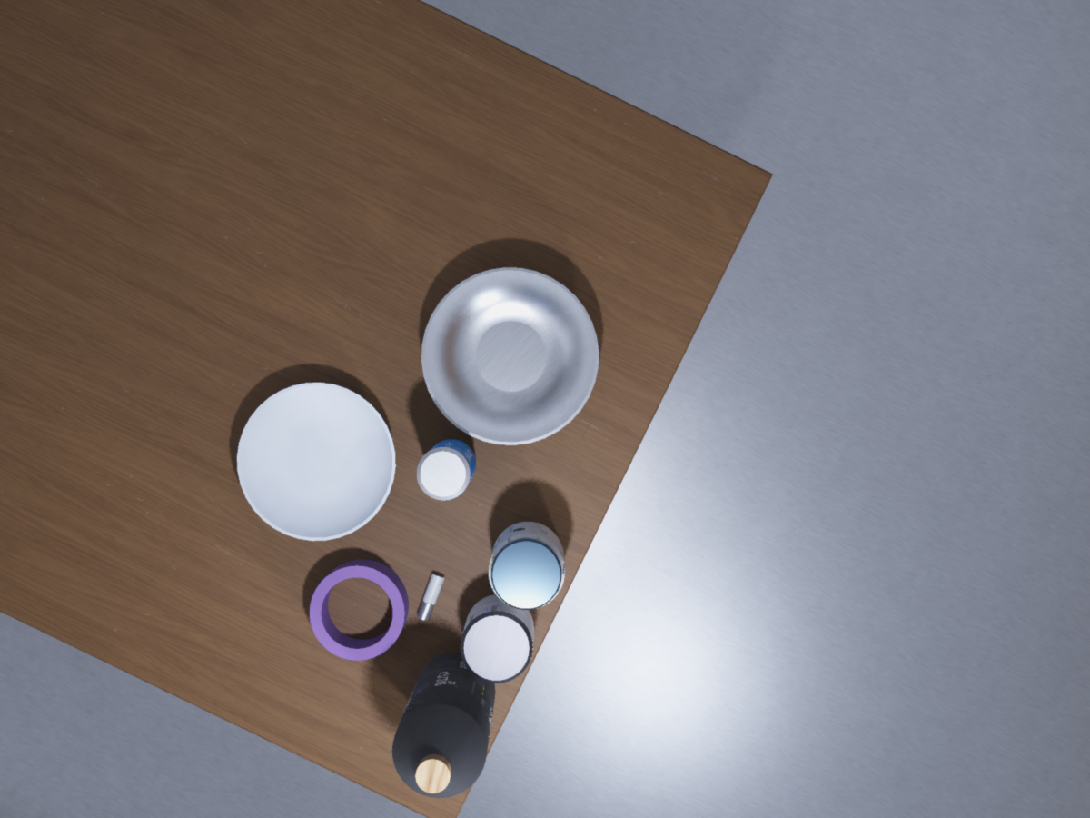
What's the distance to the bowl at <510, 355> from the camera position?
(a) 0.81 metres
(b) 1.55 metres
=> (b) 1.55 metres
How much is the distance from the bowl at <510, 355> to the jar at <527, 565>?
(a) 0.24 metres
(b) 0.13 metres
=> (a) 0.24 metres
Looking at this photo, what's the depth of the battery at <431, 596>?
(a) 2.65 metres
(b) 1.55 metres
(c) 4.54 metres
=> (b) 1.55 metres
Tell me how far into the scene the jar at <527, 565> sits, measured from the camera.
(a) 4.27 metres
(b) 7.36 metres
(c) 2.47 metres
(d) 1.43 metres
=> (d) 1.43 metres
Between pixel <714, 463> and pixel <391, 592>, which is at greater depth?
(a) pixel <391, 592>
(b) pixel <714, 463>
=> (b) pixel <714, 463>
